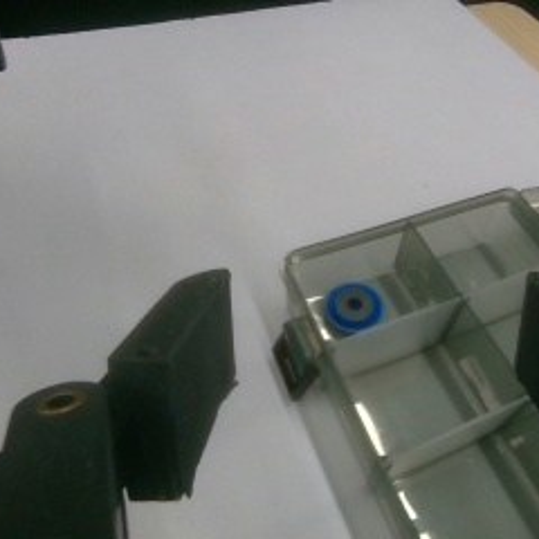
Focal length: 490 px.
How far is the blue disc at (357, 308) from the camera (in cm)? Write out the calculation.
True size ≈ 2.8 cm
Endpoints: (326, 308), (382, 308)
Size in pixels = 382 − 326 = 56 px
Distance from the camera = focal length × true size / size in pixels = 490 × 2.8 / 56 = 24.5 cm
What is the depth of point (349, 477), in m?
0.202
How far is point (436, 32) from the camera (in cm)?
42.9
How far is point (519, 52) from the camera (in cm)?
45.7
